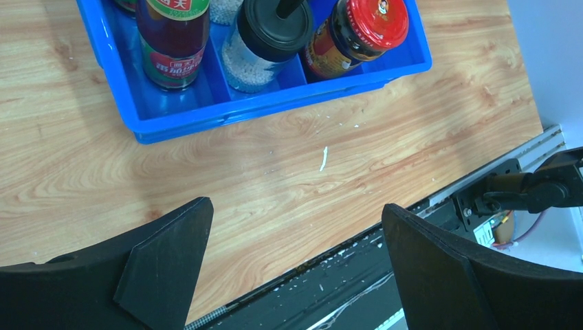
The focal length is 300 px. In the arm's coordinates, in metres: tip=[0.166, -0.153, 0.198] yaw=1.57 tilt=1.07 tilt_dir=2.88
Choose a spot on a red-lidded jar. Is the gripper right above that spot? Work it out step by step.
Red-lidded jar: pixel (363, 30)
Spot straight below the gripper: (220, 205)
Gap right in the picture ≈ 0.082 m
Gap up in the picture ≈ 0.147 m
Picture right, in the arm's axes = (cos(yaw), sin(yaw)) = (cos(1.57), sin(1.57)) = (0.001, 1.000)
Picture up, in the arm's axes = (-sin(yaw), cos(yaw)) = (-1.000, 0.001)
Move = gap right * picture right + gap up * picture up = 0.082 * (0.001, 1.000) + 0.147 * (-1.000, 0.001) = (-0.147, 0.082) m
New position = tip + move = (0.166, -0.153) + (-0.147, 0.082) = (0.019, -0.071) m
Length of the move = sqrt((-0.147)^2 + 0.082^2) = 0.168 m
Lined up (within 0.02 m)? 0.168 >= 0.02, so no
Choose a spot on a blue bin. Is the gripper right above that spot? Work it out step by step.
Blue bin: pixel (144, 109)
Spot straight below the gripper: (220, 205)
Gap right in the picture ≈ -0.081 m
Gap up in the picture ≈ 0.093 m
Picture right, in the arm's axes = (cos(yaw), sin(yaw)) = (cos(1.57), sin(1.57)) = (0.001, 1.000)
Picture up, in the arm's axes = (-sin(yaw), cos(yaw)) = (-1.000, 0.001)
Move = gap right * picture right + gap up * picture up = -0.081 * (0.001, 1.000) + 0.093 * (-1.000, 0.001) = (-0.093, -0.081) m
New position = tip + move = (0.166, -0.153) + (-0.093, -0.081) = (0.073, -0.234) m
Length of the move = sqrt((-0.093)^2 + (-0.081)^2) = 0.123 m
Lined up (within 0.02 m)? 0.123 >= 0.02, so no
